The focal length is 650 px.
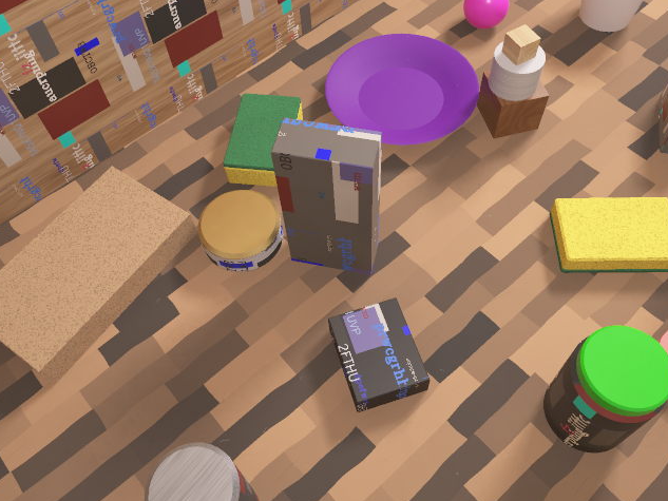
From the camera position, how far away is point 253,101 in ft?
2.45

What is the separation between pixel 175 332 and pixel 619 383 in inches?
15.68

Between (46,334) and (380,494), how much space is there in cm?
33.5

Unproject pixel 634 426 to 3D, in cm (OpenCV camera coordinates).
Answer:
(22.6, 13.2, 49.8)

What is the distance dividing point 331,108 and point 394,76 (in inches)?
4.09

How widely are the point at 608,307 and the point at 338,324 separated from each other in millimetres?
264

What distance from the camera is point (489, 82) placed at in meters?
0.72

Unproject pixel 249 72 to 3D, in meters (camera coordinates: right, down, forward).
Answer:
(-0.108, -0.227, 0.822)

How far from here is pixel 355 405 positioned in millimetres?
596

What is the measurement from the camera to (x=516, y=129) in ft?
2.45

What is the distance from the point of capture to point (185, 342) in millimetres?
637

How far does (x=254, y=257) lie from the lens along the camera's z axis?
65.2cm

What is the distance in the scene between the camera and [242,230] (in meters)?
0.66

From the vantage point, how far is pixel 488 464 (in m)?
0.57

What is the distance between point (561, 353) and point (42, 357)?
47.9 centimetres

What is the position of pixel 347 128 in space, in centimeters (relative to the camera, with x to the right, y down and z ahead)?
(1.1, -10.1, 53.5)

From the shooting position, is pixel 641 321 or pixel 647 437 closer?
pixel 647 437

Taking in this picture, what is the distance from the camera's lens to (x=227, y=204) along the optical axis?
676 millimetres

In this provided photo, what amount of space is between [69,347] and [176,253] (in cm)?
14.2
